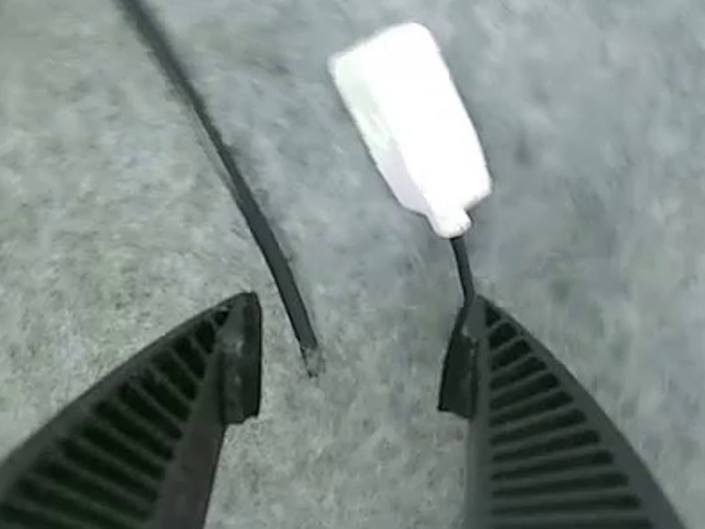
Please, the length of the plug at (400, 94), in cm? 5.6 cm.
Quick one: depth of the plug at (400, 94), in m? 0.204 m.
